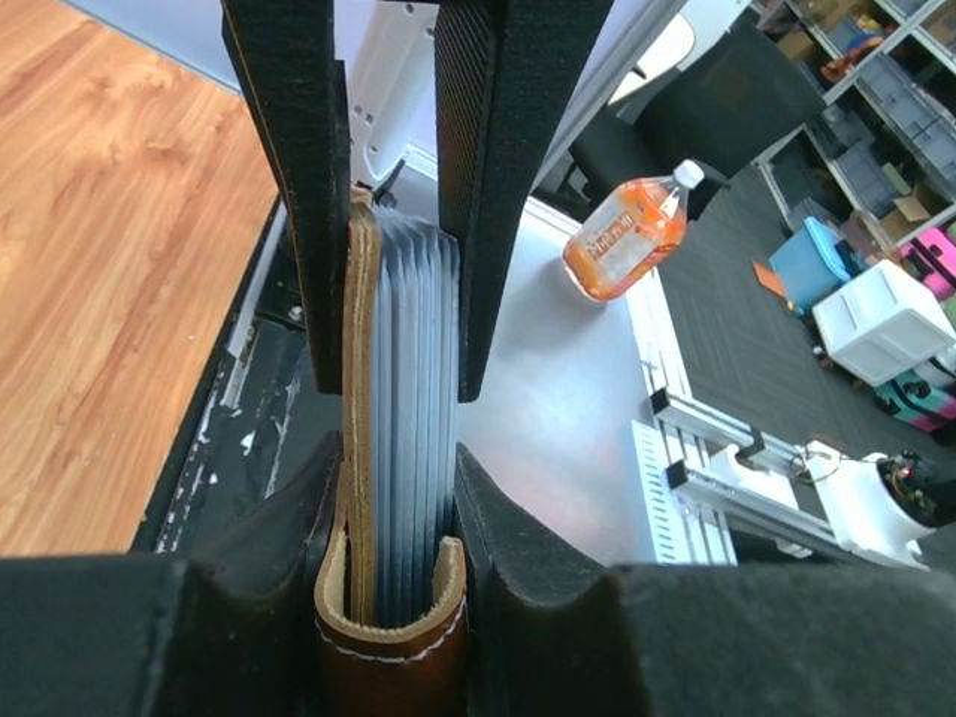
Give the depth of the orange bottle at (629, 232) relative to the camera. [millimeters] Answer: Its depth is about 797 mm.
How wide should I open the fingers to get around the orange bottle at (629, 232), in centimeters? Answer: 10.5 cm, roughly.
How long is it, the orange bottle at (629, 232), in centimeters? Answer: About 20.6 cm.
